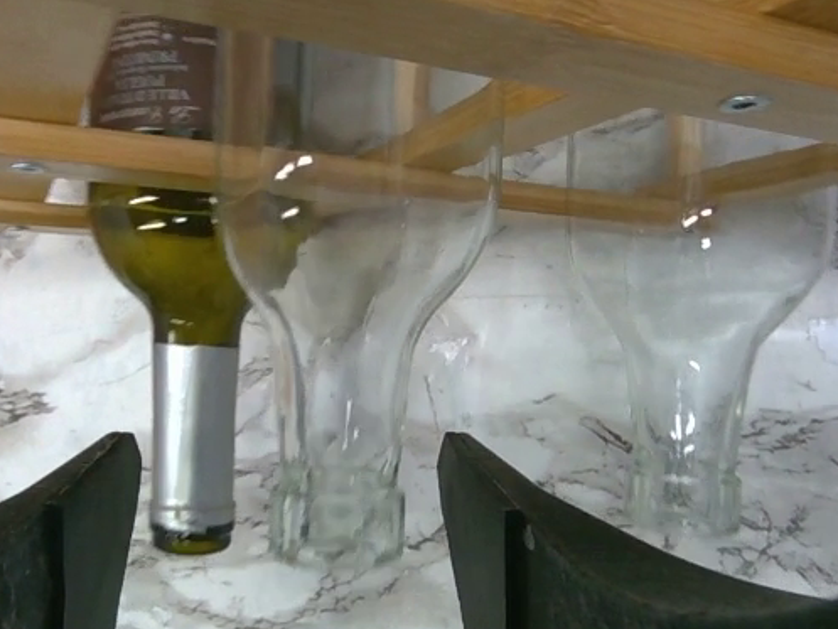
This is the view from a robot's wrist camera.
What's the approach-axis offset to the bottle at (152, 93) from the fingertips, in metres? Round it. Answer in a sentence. The forward distance from the fingertips along the gripper's axis to the bottle at (152, 93) is 0.11m.
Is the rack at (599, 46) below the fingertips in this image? No.
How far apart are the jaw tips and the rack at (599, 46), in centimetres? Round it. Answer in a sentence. Measured at the fingertips, my distance to the rack at (599, 46) is 9cm.
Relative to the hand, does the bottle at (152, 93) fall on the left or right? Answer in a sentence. Compared with the jaws, the bottle at (152, 93) is off to the left.
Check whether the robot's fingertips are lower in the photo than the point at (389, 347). Yes.
